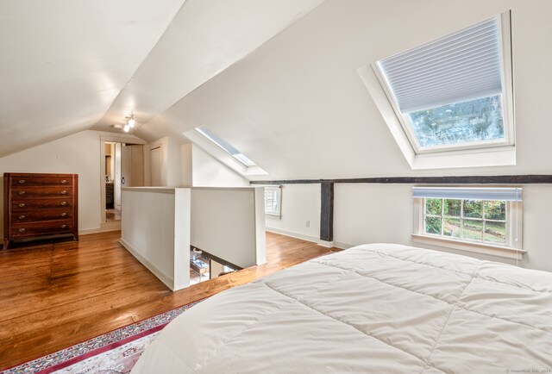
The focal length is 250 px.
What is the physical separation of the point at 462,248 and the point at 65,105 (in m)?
4.57

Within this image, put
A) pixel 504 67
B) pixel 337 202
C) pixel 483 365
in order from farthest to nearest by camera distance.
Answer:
pixel 337 202
pixel 504 67
pixel 483 365

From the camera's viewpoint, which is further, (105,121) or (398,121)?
(105,121)

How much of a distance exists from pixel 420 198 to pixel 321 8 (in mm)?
2477

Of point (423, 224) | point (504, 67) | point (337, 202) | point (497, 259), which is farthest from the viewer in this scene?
point (337, 202)

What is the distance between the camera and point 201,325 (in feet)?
2.32

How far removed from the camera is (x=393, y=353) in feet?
1.95

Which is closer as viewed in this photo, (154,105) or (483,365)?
(483,365)

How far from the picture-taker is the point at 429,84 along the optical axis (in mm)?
2334

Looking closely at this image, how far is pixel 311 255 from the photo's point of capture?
365 centimetres

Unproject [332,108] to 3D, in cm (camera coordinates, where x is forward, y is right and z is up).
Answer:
(283, 64, 89)

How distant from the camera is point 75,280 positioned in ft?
8.93

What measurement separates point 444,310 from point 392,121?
233cm

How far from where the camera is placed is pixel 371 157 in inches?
128

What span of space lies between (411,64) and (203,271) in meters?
4.55

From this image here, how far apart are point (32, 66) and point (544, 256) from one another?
4.24 metres

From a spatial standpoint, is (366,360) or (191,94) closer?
(366,360)

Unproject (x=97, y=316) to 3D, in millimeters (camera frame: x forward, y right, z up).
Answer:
(1984, -1420, -1030)

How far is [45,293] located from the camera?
7.94ft

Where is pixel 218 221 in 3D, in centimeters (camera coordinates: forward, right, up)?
(365, -84, -50)

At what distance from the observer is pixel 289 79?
2695 mm

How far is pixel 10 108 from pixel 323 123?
9.70 ft

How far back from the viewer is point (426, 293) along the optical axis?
927 mm
